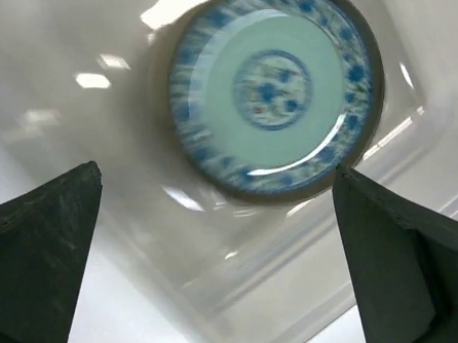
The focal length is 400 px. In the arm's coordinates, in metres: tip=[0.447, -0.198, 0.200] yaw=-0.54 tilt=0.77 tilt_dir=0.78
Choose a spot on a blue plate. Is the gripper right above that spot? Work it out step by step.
Blue plate: at (277, 78)
Going straight down, the gripper lands at: (182, 130)
Error right in the image ≈ 0.067 m
Error up in the image ≈ 0.033 m
Image right, in the arm's axes = (cos(yaw), sin(yaw)) = (cos(-0.54), sin(-0.54)) = (0.858, -0.514)
Image up, in the arm's axes = (-sin(yaw), cos(yaw)) = (0.514, 0.858)
Move = error right · image right + error up · image up = 0.067 · (0.858, -0.514) + 0.033 · (0.514, 0.858) = (0.074, -0.006) m
Goal = tip + move = (0.447, -0.198) + (0.074, -0.006) = (0.521, -0.204) m
Length of the move = √(0.074² + (-0.006)²) = 0.074 m
Lined up (within 0.02 m)? 0.074 ≥ 0.02, so no
